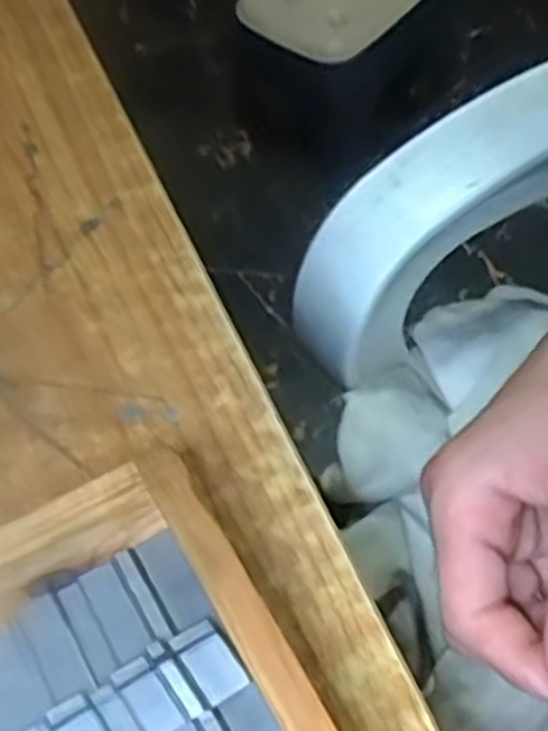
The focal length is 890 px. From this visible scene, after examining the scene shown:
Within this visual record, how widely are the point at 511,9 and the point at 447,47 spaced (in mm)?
172

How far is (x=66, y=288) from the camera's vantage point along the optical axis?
0.36 metres

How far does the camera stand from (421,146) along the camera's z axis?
1.624ft

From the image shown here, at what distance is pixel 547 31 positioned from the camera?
5.150 feet

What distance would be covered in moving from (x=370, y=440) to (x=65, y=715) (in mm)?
257

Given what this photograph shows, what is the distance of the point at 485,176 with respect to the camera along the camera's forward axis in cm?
47.7

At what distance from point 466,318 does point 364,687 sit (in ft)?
1.17

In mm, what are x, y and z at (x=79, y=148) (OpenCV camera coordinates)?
(-76, -85, 400)

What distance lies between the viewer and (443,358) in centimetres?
52.5

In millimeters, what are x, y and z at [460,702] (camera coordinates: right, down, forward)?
(88, 160, 400)

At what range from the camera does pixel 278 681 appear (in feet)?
0.75

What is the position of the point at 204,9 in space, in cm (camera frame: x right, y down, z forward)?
(-10.6, -60.3, 170.2)

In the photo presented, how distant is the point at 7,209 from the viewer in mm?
385

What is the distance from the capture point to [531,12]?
1.57 m

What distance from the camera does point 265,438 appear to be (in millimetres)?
309

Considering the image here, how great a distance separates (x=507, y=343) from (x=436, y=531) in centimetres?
25.4
